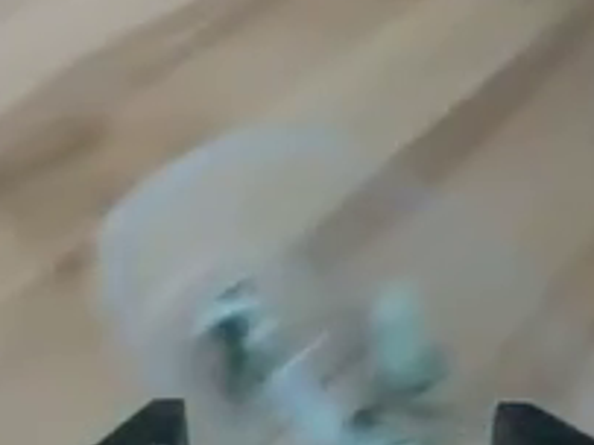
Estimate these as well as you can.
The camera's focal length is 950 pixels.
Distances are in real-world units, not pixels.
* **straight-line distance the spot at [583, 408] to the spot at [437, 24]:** 17 cm
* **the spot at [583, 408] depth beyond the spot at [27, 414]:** 5 cm
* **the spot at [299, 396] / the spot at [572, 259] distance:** 12 cm
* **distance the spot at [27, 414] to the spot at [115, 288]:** 5 cm
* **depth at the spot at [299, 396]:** 29 cm
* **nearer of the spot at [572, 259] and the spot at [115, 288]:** the spot at [115, 288]
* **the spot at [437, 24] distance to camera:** 40 cm
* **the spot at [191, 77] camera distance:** 35 cm
